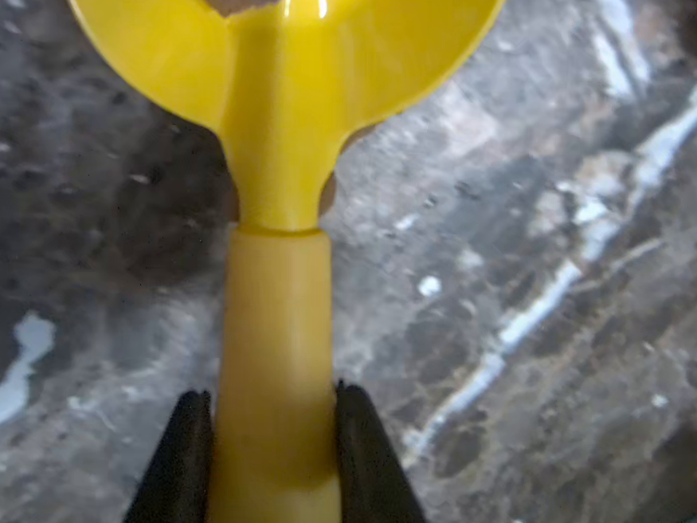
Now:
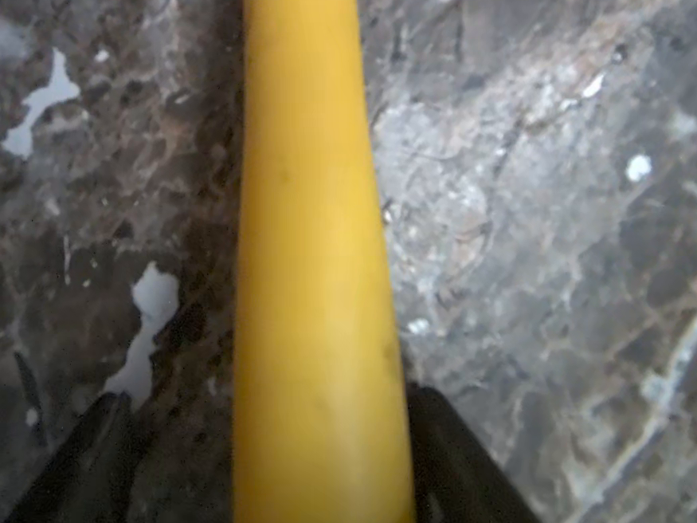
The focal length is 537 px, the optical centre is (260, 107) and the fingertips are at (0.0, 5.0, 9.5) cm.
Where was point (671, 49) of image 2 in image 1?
[471, 202]
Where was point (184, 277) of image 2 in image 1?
[59, 324]
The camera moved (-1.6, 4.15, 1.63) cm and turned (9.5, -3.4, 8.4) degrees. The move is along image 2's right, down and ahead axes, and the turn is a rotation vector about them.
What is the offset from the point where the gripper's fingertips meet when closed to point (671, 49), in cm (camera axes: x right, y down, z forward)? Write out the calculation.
Match in image 1: (471, 202)
Lens distortion: small
Without the rotation = (471, 202) rotated by (-9.5, 3.4, -8.4) degrees = (537, 264)
Shift in y = 264 - 49 = 215 px
Pixels from centre = 264 - 107 = 157 px
Depth = (focal length × move down - pixels from centre × move ahead) / shift = (537 × 4.15 - 157 × 1.63) / 215 = (2228.55 - 255.91) / 215 = 1972.64 / 215 = 9.2 cm
Right of the camera = (x - centre x) × depth / focal length = (671 - 260) × 9.2 / 537 = 7.0 cm
Down from the camera = (y - centre y) × depth / focal length = (49 - 107) × 9.2 / 537 = -1.0 cm
Offset = (right, down, depth) - fingertips = (7.0, -1.0, 9.2) - (0.0, 5.0, 9.5) = (7.0, -6.0, -0.3) cm
Between the fingers? no
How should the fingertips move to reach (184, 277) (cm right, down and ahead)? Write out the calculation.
Match in image 1: (59, 324)
Lens distortion: small
Without the rotation = (59, 324) rotated by (-9.5, 3.4, -8.4) degrees = (121, 458)
Shift in y = 458 - 277 = 181 px
Pixels from centre = 458 - 107 = 351 px
Depth = (focal length × move down - pixels from centre × move ahead) / shift = (537 × 4.15 - 351 × 1.63) / 181 = (2228.55 - 572.13) / 181 = 1656.42 / 181 = 9.2 cm
Right of the camera ≈ -1.3 cm
Down from the camera ≈ 2.7 cm
Offset = (right, down, depth) - fingertips = (-1.3, 2.7, 9.2) - (0.0, 5.0, 9.5) = (-1.3, -2.3, -0.3) cm
Between the fingers? no
